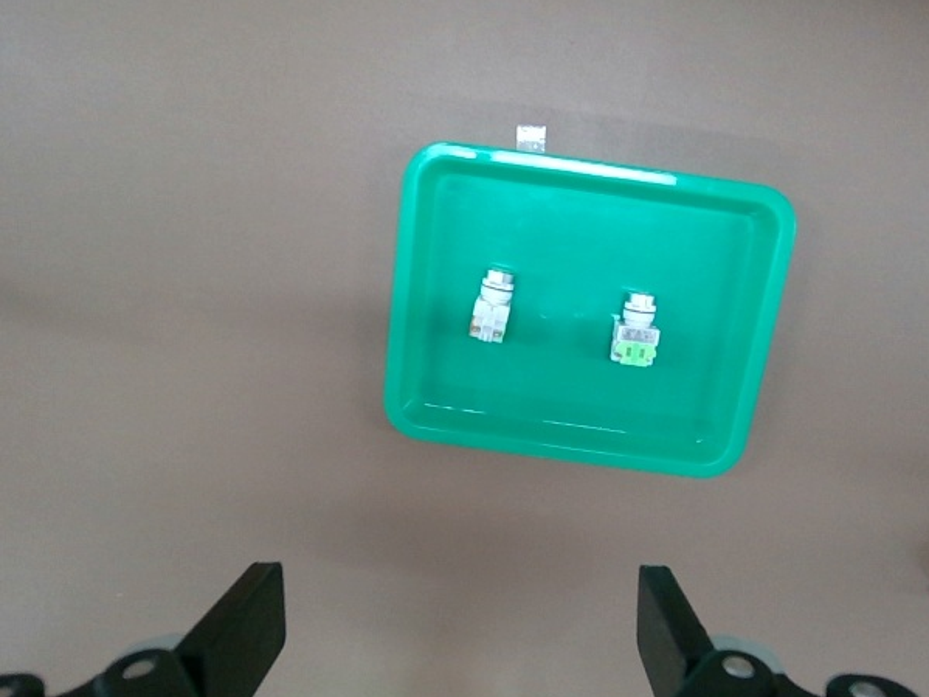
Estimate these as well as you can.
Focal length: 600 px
> From the hand camera, give the green tray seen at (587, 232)'s vertical offset from the gripper centerline.
up 5.3 inches
> From the tips of the fingers, how far forward along the approach axis is the green tray?
about 15.1 inches
> Lateral offset, tool tip to the green tray?
right 3.4 inches
